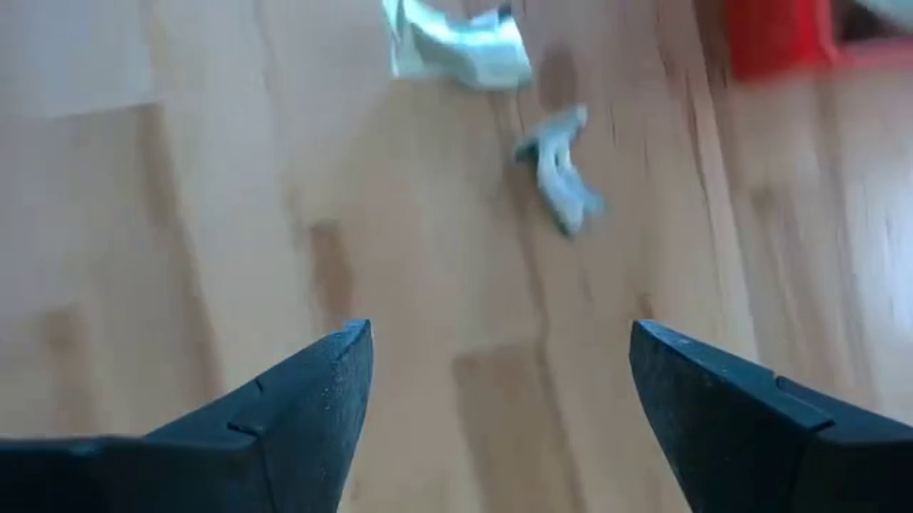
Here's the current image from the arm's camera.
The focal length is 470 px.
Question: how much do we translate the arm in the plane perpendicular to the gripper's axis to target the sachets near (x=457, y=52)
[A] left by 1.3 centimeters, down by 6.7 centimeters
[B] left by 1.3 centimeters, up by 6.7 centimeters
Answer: [B] left by 1.3 centimeters, up by 6.7 centimeters

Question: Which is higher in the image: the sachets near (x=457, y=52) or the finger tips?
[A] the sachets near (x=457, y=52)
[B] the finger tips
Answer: [A] the sachets near (x=457, y=52)

